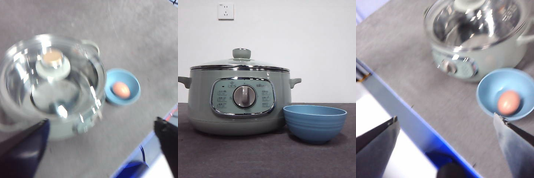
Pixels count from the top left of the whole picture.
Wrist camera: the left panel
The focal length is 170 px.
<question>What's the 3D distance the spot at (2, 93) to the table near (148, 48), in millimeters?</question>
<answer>537 millimeters</answer>
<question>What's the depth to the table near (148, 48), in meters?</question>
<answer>0.659 meters</answer>
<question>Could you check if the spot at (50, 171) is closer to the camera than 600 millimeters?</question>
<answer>yep</answer>
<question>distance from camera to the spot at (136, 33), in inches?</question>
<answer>27.4 inches</answer>
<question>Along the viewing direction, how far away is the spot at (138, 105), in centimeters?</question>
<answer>52.3 centimeters</answer>
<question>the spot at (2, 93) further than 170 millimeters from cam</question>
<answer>yep</answer>
